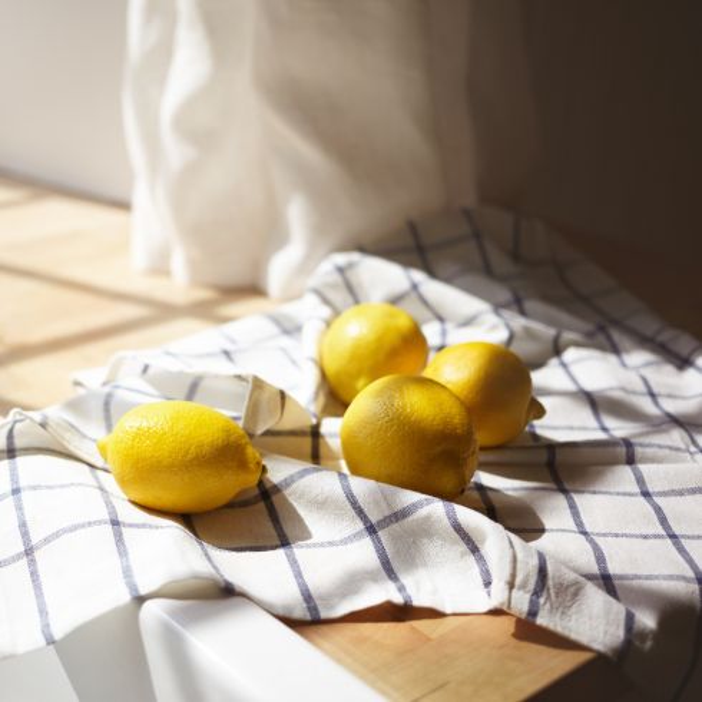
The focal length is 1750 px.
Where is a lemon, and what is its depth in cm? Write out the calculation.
Pixel: (179, 457)
Opposite edges: (98, 446), (261, 467)
Apparent size = sqrt((261 - 98)**2 + (467 - 446)**2) = 164 px
Real size ~ 8.8 cm
Depth = focal length * real size / apparent size = 1750 * 8.8 / 164 = 93.9 cm
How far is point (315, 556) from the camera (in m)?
0.921
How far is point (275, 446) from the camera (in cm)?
103.2
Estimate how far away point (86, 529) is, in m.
0.919
